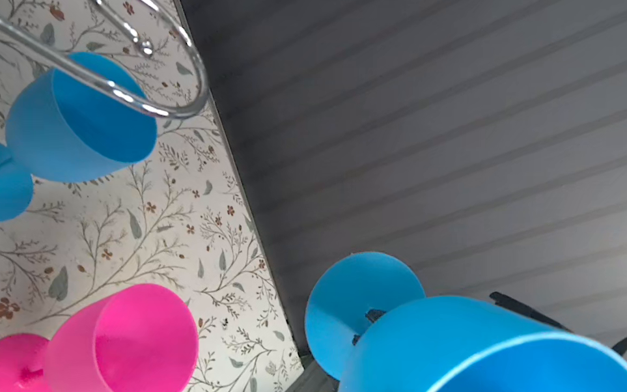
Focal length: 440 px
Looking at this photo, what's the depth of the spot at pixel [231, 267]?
Around 67.4 cm.
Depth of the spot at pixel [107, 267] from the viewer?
Looks like 51.1 cm.
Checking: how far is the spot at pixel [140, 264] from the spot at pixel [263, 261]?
Roughly 23.1 cm in a straight line.
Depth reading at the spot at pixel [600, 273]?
Estimated at 57.9 cm.
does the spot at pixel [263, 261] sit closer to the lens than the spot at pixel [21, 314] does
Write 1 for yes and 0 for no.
0
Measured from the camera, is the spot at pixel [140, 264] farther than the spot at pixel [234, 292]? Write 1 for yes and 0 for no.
0
